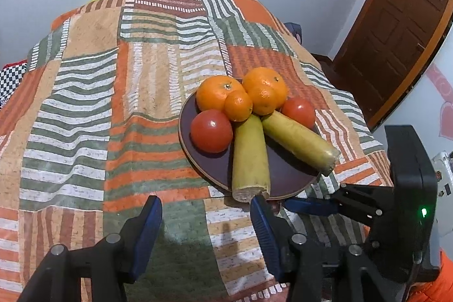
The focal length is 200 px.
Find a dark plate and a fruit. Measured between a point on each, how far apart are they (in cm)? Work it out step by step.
Dark plate: at (290, 176), depth ≈ 21.8 cm
Fruit: at (210, 127), depth ≈ 20.4 cm
Gap across the image ≈ 10.7 cm
Depth gap = 21.8 − 20.4 = 1.4 cm
Straight-line distance = √(gap across the image² + depth gap²) = √(10.7² + 1.4²) = 10.8 cm
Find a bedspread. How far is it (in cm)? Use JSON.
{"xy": [69, 160], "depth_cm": 19.5}
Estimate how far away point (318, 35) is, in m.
1.505
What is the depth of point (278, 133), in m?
0.224
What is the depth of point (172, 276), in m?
0.147
